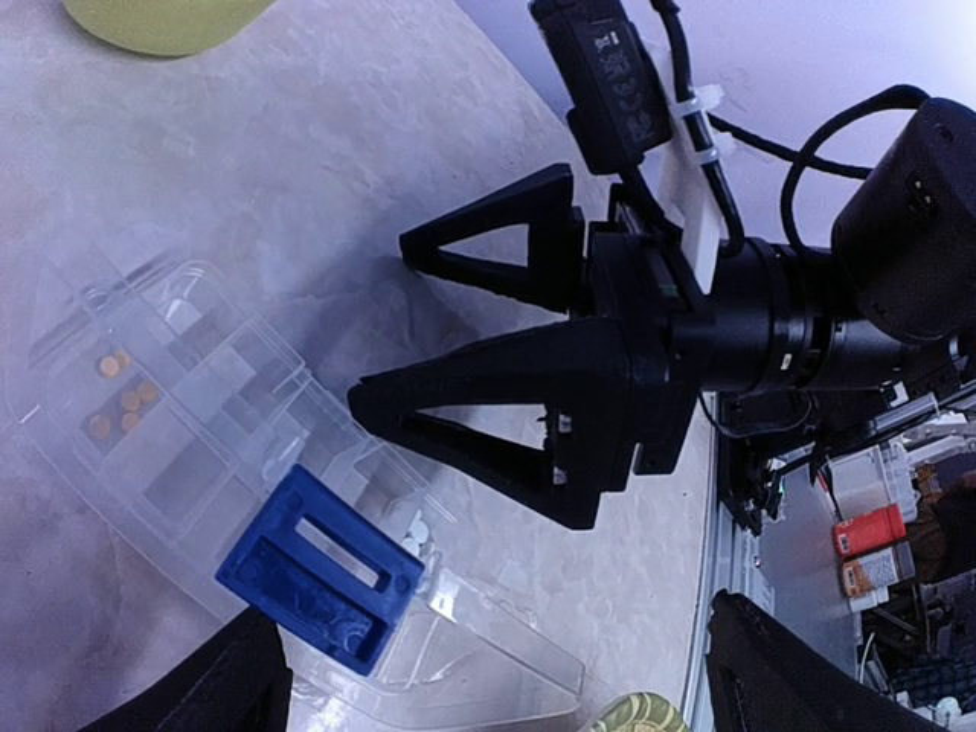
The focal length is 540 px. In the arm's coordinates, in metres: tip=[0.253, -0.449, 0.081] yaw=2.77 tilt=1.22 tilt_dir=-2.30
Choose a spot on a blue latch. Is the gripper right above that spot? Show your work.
Blue latch: pixel (343, 613)
Going straight down, the gripper lands at: (323, 649)
Error right in the image ~ -0.022 m (as if seen from straight overhead; perspective puts the point's pixel right of the landing spot)
Error up in the image ~ 0.003 m
Image right, in the arm's axes = (cos(yaw), sin(yaw)) = (cos(2.77), sin(2.77)) = (-0.932, 0.363)
Image up, in the arm's axes = (-sin(yaw), cos(yaw)) = (-0.363, -0.932)
Move = error right * image right + error up * image up = -0.022 * (-0.932, 0.363) + 0.003 * (-0.363, -0.932) = (0.019, -0.011) m
Target = tip + move = (0.253, -0.449) + (0.019, -0.011) = (0.272, -0.460) m
Length of the move = sqrt(0.019**2 + (-0.011)**2) = 0.022 m
Lined up (within 0.02 m)? 0.022 >= 0.02, so no
